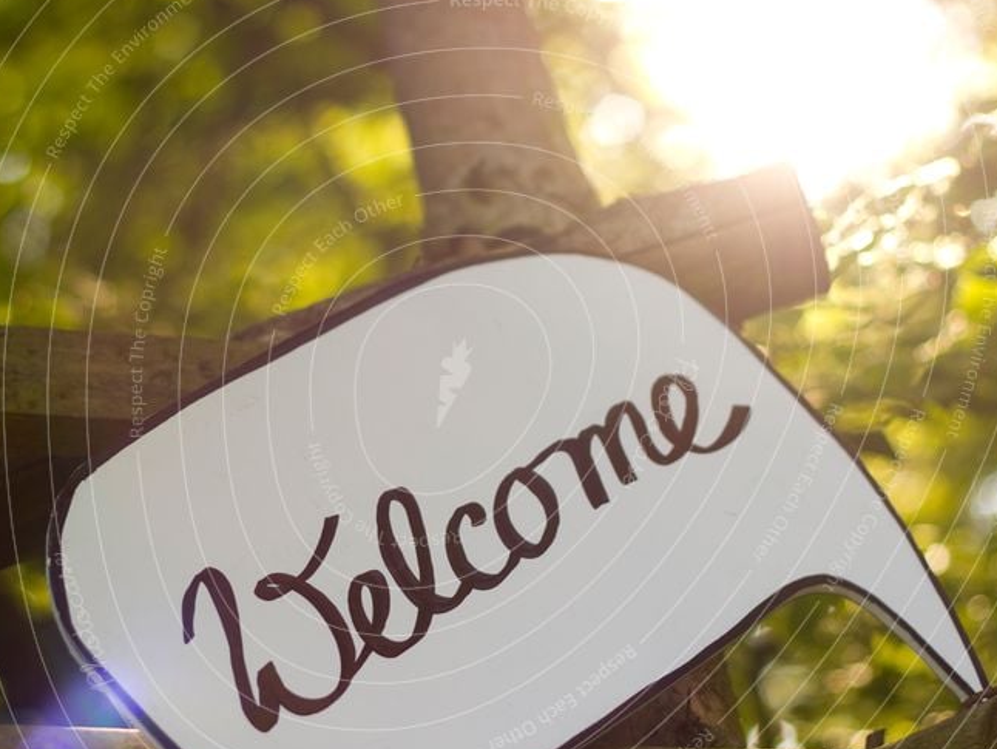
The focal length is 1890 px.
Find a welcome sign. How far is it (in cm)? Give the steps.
Location: (468, 533)
Edge pixels: (59, 610), (854, 464)
Apparent size = √((854 - 59)² + (610 - 464)²) = 808 px
Actual size ≈ 33.0 cm
Distance = focal length · actual size / apparent size = 1890 · 33.0 / 808 = 77.2 cm
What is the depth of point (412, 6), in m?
0.958
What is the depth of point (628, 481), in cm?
79.6
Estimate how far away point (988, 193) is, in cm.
103.9
